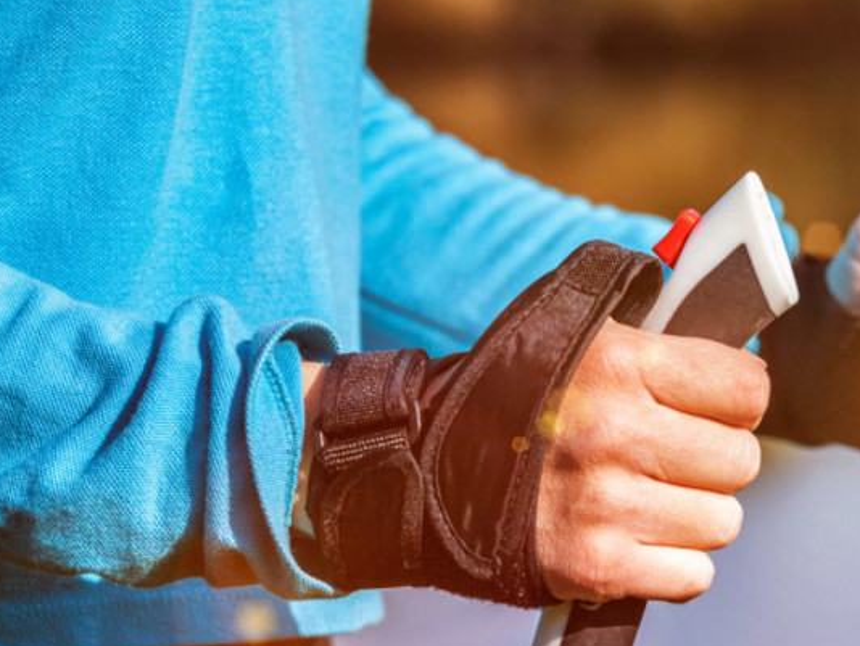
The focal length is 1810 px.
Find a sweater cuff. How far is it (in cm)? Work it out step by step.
Position in the image: (282, 448)
Endpoints: (282, 323), (289, 596)
Apparent span = sqrt((289 - 282)^2 + (596 - 323)^2) = 273 px
True span: about 8.0 cm
Depth = focal length * true span / apparent span = 1810 * 8.0 / 273 = 53.0 cm
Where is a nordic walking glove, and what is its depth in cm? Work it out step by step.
Position in the image: (463, 440)
Endpoints: (340, 585), (620, 250)
Apparent span = sqrt((620 - 340)^2 + (585 - 250)^2) = 437 px
True span: about 12.8 cm
Depth = focal length * true span / apparent span = 1810 * 12.8 / 437 = 53.0 cm
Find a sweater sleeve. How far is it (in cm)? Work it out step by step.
Position in the image: (459, 231)
Endpoints: (363, 221), (791, 247)
Apparent span = sqrt((791 - 363)^2 + (247 - 221)^2) = 429 px
True span: about 17.6 cm
Depth = focal length * true span / apparent span = 1810 * 17.6 / 429 = 74.3 cm
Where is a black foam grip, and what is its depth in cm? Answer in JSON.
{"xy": [694, 318], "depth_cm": 54.7}
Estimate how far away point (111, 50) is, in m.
0.592
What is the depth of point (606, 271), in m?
0.536
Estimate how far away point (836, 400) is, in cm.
71.8
